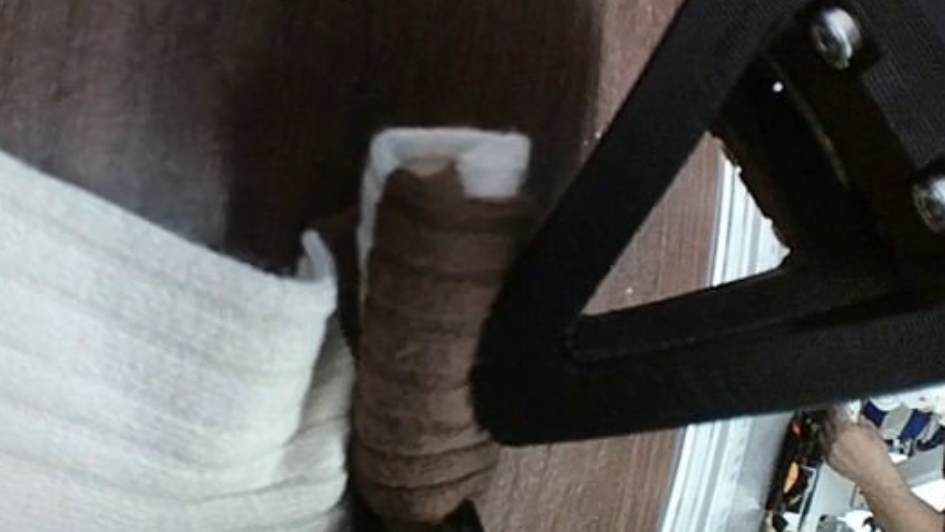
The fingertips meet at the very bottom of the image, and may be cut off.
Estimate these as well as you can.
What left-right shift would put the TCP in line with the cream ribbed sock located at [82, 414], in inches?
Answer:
left by 1.5
